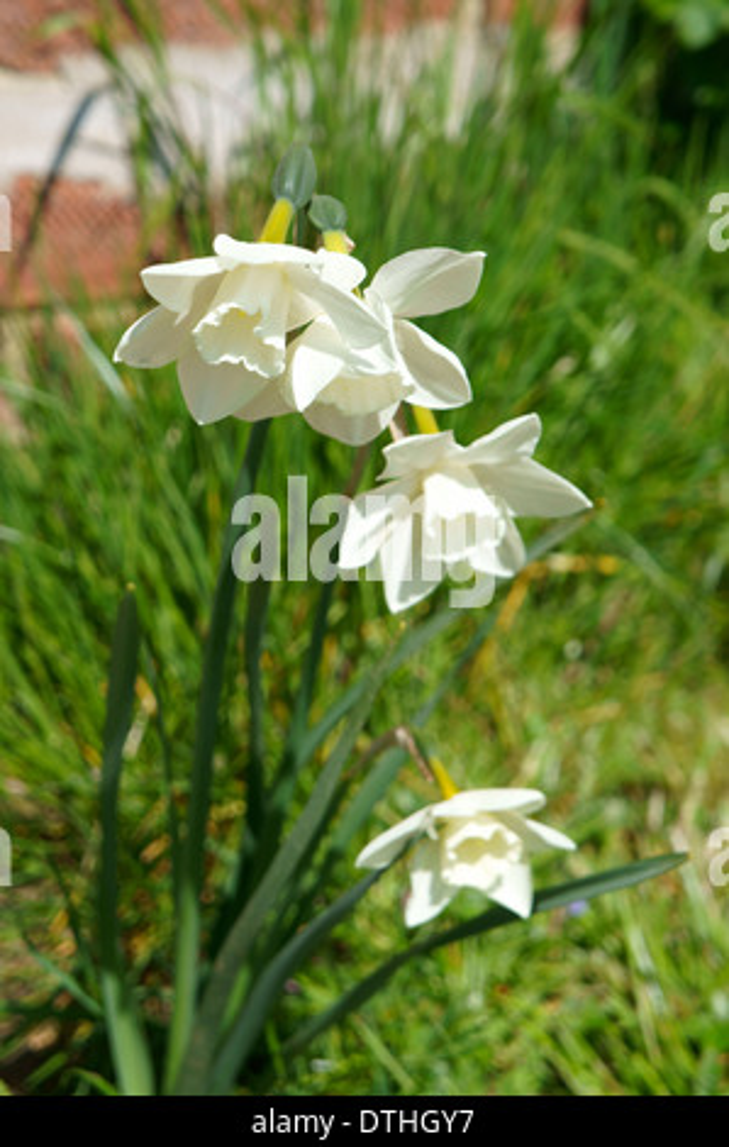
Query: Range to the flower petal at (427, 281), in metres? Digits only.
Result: 0.411
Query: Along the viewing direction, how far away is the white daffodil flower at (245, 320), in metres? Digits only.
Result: 0.408
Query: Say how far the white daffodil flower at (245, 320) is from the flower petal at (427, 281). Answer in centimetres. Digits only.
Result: 4.0
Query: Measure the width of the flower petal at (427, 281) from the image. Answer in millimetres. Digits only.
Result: 14
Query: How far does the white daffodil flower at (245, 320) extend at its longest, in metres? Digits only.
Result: 0.055
